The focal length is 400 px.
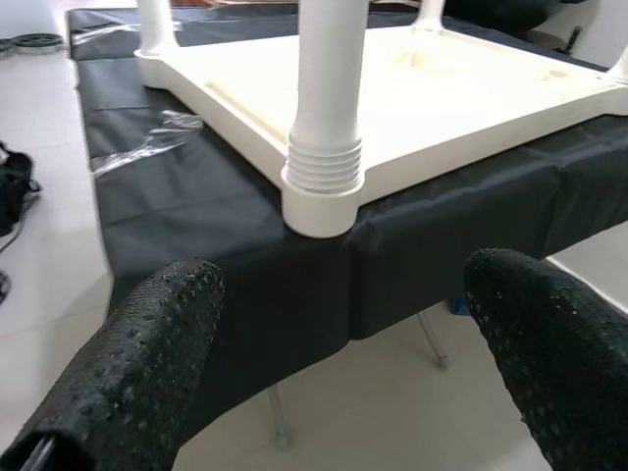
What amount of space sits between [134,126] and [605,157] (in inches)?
18.00

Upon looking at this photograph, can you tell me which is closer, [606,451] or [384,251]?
[606,451]

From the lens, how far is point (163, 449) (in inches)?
2.60

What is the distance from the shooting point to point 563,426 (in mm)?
67

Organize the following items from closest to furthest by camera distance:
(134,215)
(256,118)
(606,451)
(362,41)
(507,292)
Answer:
(606,451), (507,292), (362,41), (134,215), (256,118)

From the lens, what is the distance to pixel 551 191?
0.36 metres

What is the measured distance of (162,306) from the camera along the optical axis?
72mm

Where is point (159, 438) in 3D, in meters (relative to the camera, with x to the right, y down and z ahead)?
(-0.026, 0.033, 0.065)

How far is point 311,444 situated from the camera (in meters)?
0.86

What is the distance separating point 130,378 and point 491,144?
0.37 metres

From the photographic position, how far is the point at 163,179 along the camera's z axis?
0.31 meters

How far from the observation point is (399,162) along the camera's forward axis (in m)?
0.30

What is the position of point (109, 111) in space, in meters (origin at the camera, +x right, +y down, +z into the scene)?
(-0.218, -0.129, 0.413)

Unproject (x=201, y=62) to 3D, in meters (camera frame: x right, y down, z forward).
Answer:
(-0.132, -0.196, 0.448)

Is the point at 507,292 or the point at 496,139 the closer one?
the point at 507,292

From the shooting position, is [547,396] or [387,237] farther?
[387,237]

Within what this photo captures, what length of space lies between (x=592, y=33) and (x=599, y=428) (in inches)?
43.98

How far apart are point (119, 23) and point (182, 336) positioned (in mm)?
784

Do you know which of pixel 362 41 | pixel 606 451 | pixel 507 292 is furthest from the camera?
pixel 362 41

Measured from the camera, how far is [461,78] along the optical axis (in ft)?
1.73

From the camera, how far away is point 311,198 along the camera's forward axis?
252 millimetres

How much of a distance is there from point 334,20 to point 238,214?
141 millimetres

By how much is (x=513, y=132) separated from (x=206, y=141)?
0.29m
